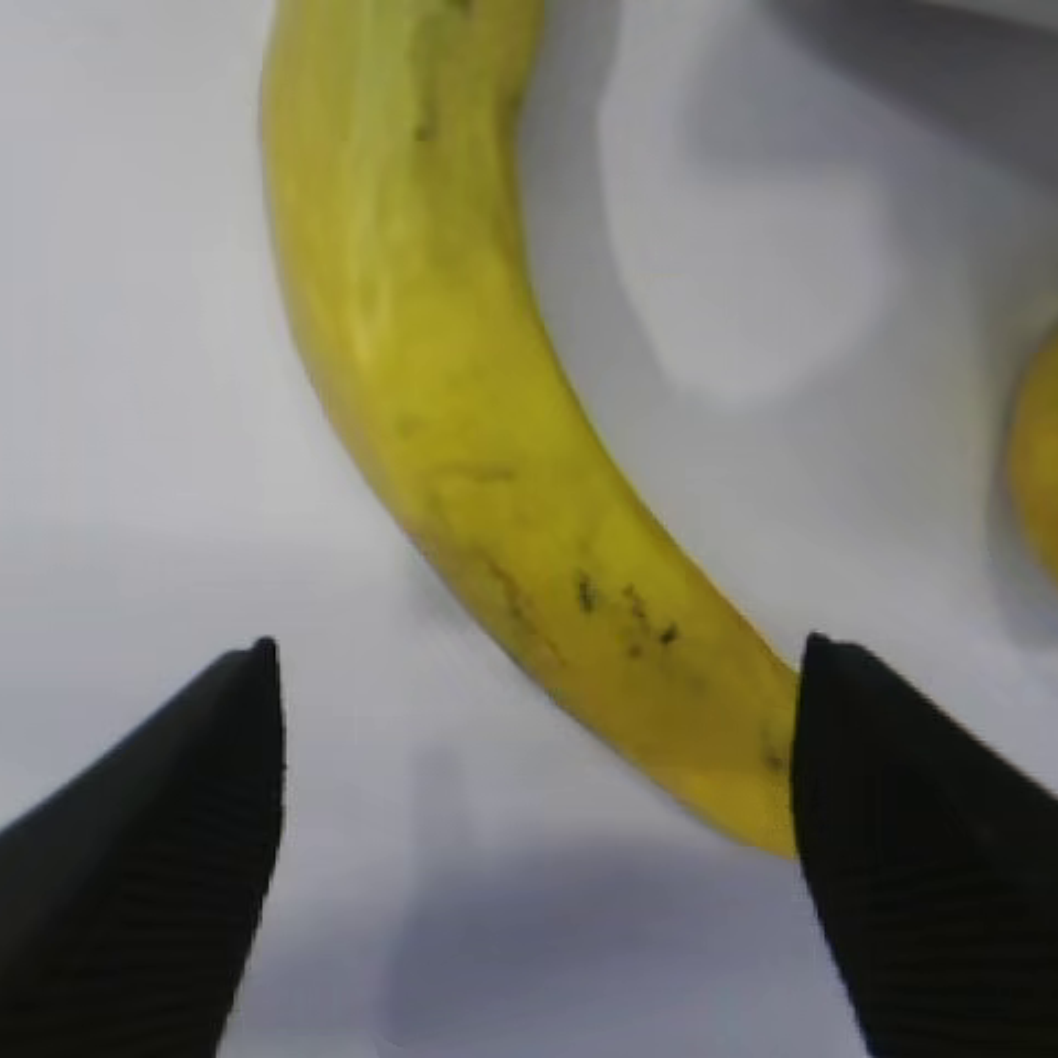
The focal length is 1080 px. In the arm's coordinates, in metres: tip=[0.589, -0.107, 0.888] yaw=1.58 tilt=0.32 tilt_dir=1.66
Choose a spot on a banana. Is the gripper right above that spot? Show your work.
Banana: at (481, 441)
Going straight down, the gripper lands at: (444, 560)
Offset right in the image ≈ 0.006 m
Offset up in the image ≈ 0.017 m
Image right, in the arm's axes = (cos(yaw), sin(yaw)) = (cos(1.58), sin(1.58)) = (-0.009, 1.000)
Image up, in the arm's axes = (-sin(yaw), cos(yaw)) = (-1.000, -0.009)
Move = offset right × image right + offset up × image up = 0.006 × (-0.009, 1.000) + 0.017 × (-1.000, -0.009) = (-0.017, 0.006) m
New position = tip + move = (0.589, -0.107) + (-0.017, 0.006) = (0.572, -0.101) m
Length of the move = √((-0.017)² + 0.006²) = 0.018 m
Lined up (within 0.02 m)? 0.018 < 0.02, so yes
